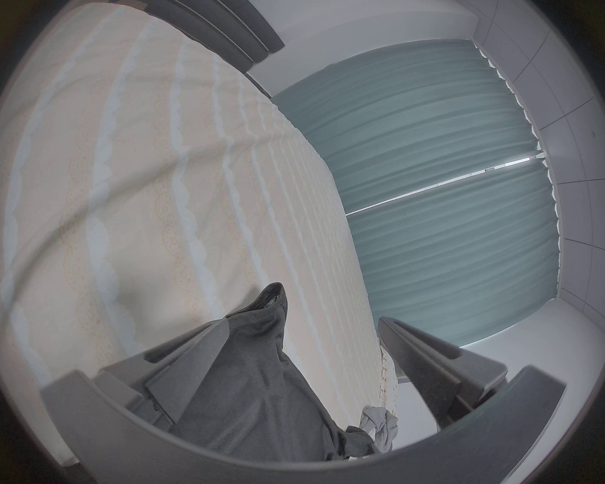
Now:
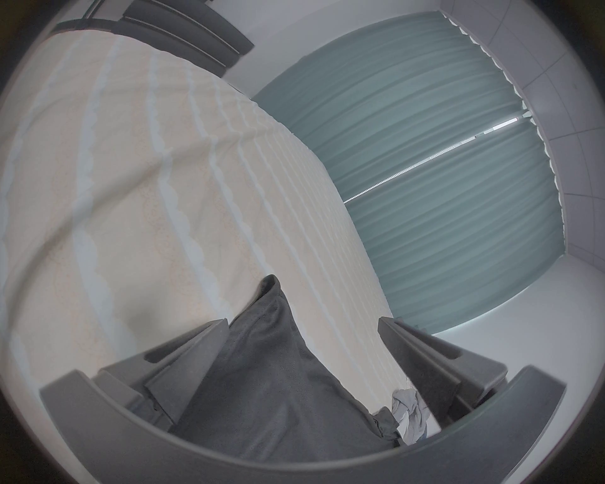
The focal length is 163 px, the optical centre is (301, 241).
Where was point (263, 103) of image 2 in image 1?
[283, 104]
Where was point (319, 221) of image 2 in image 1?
[318, 232]
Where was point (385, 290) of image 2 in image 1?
[373, 306]
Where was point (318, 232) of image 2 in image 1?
[315, 243]
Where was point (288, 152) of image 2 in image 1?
[299, 160]
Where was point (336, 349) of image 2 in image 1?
[314, 358]
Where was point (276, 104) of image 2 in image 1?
[296, 107]
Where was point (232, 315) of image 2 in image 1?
[223, 314]
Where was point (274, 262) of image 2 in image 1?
[268, 269]
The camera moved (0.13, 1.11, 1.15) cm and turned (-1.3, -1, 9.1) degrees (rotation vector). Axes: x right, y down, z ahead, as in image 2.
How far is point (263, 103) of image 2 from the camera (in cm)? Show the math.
In image 1: (283, 104)
Lens distortion: too large to triangulate
Depth ≈ 147.5 cm
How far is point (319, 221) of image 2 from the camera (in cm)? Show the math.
In image 1: (318, 232)
Lens distortion: small
Corrected for the turn = (318, 232) rotated by (1.3, 1, -9.1) degrees = (319, 225)
Shift in y = 225 - 221 = 4 px, too small to triangulate
Depth ≈ 43.9 cm
